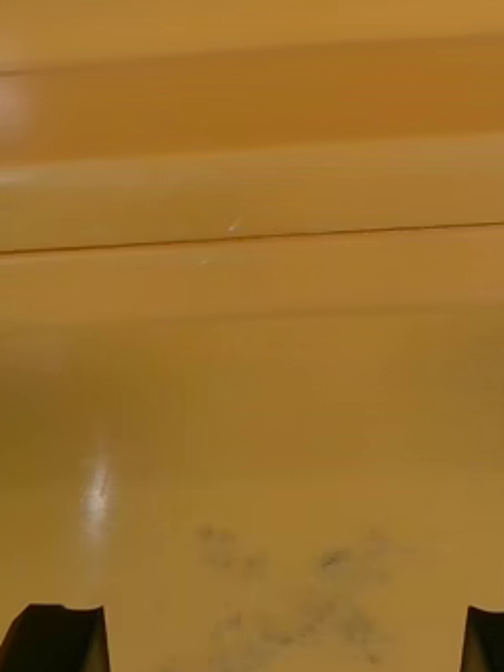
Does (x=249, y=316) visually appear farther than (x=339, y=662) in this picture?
No

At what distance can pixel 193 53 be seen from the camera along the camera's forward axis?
0.580ft

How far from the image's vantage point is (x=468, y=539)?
23.9cm

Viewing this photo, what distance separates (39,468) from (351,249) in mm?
141

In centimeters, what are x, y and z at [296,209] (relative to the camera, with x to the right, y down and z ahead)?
(0.7, -2.0, 12.7)

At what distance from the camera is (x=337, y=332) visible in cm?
20.8

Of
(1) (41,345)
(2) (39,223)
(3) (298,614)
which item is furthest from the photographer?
(3) (298,614)

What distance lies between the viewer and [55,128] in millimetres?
144

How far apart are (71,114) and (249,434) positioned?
0.352 feet

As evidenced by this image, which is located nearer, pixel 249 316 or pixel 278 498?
pixel 249 316

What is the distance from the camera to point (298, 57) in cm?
17.3

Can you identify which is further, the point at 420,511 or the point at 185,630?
the point at 185,630

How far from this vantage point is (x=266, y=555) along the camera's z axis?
0.247 metres

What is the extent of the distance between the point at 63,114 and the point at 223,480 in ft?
0.395

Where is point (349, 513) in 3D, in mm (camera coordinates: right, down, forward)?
(28, 51, 237)

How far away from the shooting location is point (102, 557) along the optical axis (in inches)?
9.88

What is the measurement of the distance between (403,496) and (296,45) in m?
0.130

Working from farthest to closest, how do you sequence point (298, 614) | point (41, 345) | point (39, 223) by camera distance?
point (298, 614), point (41, 345), point (39, 223)

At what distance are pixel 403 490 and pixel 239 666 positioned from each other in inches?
3.40

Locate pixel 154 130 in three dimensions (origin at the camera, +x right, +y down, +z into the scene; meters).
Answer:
(-0.017, -0.036, 0.137)

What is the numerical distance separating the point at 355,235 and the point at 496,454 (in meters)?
0.119

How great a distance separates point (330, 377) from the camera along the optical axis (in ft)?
0.705

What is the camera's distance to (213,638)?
10.42 inches
